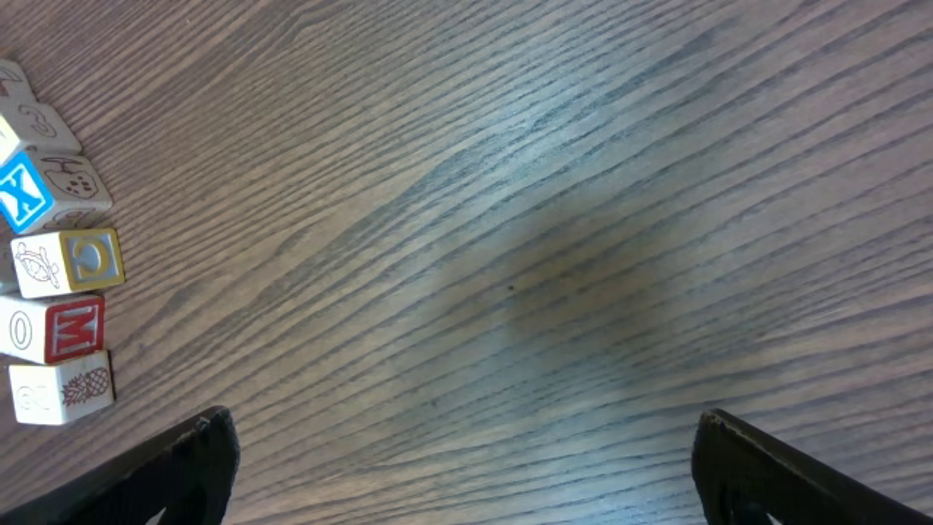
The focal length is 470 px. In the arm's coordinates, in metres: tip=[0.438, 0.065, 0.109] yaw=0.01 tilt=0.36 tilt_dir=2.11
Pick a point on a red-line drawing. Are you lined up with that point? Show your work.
Red-line drawing: pixel (89, 385)
Where the gripper would land: (513, 310)
Offset right in the image ≈ -0.220 m
Offset up in the image ≈ -0.049 m
Image right, in the arm's axes = (cos(yaw), sin(yaw)) = (cos(0.01), sin(0.01)) = (1.000, 0.010)
Image up, in the arm's axes = (-sin(yaw), cos(yaw)) = (-0.010, 1.000)
Move = offset right * image right + offset up * image up = -0.220 * (1.000, 0.010) + (-0.049) * (-0.010, 1.000) = (-0.220, -0.051) m
New position = tip + move = (0.438, 0.065) + (-0.220, -0.051) = (0.218, 0.014) m
Distance to move = sqrt((-0.220)^2 + (-0.051)^2) = 0.226 m
Lined up (within 0.02 m)? 0.226 >= 0.02, so no
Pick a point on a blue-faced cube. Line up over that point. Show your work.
Blue-faced cube: pixel (53, 191)
Where the gripper would land: (513, 310)
Offset right in the image ≈ -0.214 m
Offset up in the image ≈ 0.051 m
Image right, in the arm's axes = (cos(yaw), sin(yaw)) = (cos(0.01), sin(0.01)) = (1.000, 0.010)
Image up, in the arm's axes = (-sin(yaw), cos(yaw)) = (-0.010, 1.000)
Move = offset right * image right + offset up * image up = -0.214 * (1.000, 0.010) + 0.051 * (-0.010, 1.000) = (-0.215, 0.049) m
New position = tip + move = (0.438, 0.065) + (-0.215, 0.049) = (0.223, 0.114) m
Distance to move = sqrt((-0.215)^2 + 0.049^2) = 0.221 m
Already lined up (within 0.02 m)? 0.221 >= 0.02, so no
